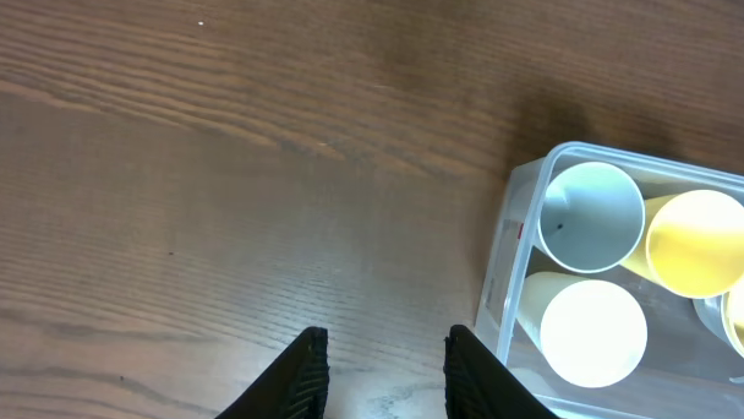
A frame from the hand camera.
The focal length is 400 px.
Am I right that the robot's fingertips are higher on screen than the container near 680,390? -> yes
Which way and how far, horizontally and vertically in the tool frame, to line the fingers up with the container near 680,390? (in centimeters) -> right 29.1, down 25.2
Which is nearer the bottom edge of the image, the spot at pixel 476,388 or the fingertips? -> the spot at pixel 476,388
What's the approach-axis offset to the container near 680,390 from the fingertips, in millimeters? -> 190
